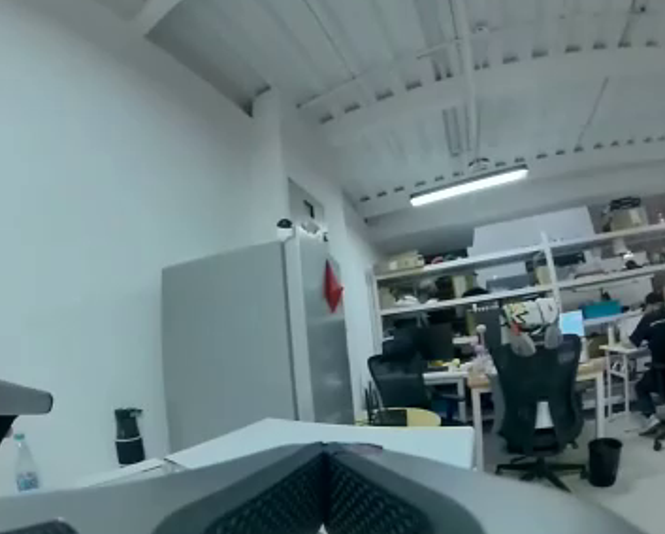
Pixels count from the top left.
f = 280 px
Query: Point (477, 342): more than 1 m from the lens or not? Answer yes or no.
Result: yes
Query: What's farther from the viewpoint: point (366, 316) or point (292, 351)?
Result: point (366, 316)
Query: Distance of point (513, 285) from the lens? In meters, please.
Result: 3.91 m
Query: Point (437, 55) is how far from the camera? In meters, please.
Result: 1.70 m
